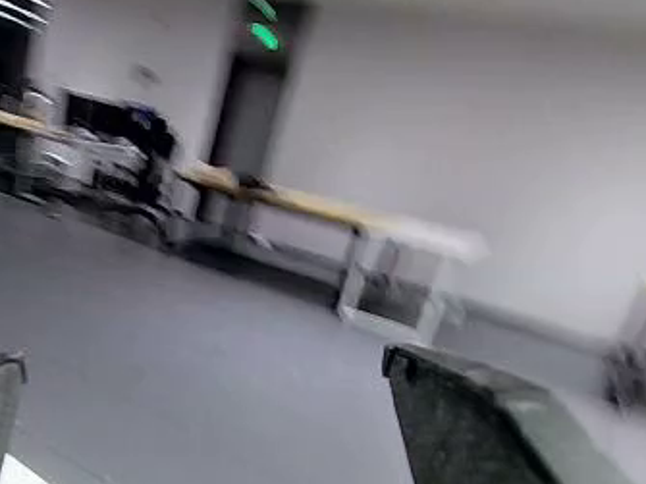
> How far off is the spot at pixel (527, 430) from the spot at pixel (419, 353) (cm)? Number only.
2.6
> In three-dimensional space, how far apart are the spot at pixel (430, 434) and the spot at pixel (513, 467) (cm)? Number only.
1.8
> From the camera's point of view, is the spot at pixel (12, 376) more than 20cm away? Write 1 for yes and 0 for no.
0
> Not the pixel distance, the real one: how far is the spot at pixel (540, 394) from the spot at pixel (515, 481) (cm)? Number only.
1.1
> I'd like the distance from the camera to the spot at pixel (515, 481). [cm] Number only.
6.7
> Give me the depth of the spot at pixel (430, 434). [cm] Number only.
8.4
> Estimate the camera's range to the spot at pixel (540, 394). [cm] Number only.
7.4
